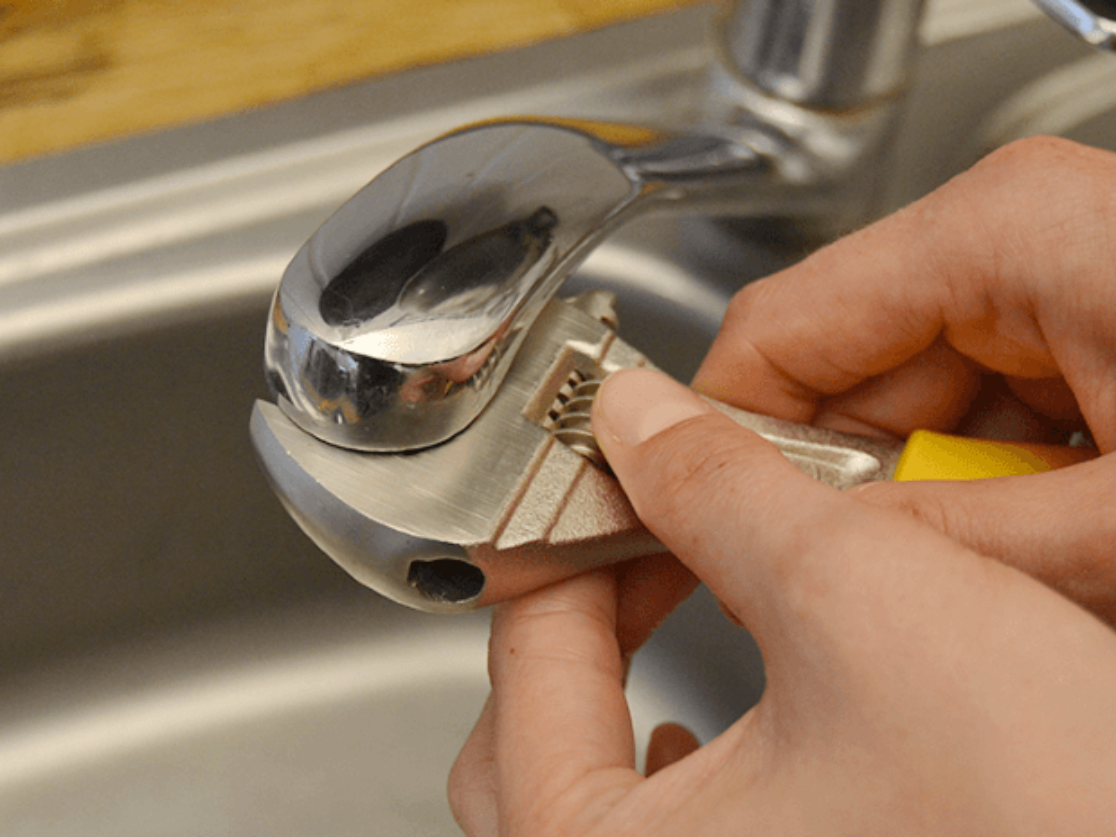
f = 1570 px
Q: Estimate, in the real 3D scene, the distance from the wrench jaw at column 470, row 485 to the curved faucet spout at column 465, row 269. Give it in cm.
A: 3.6 centimeters
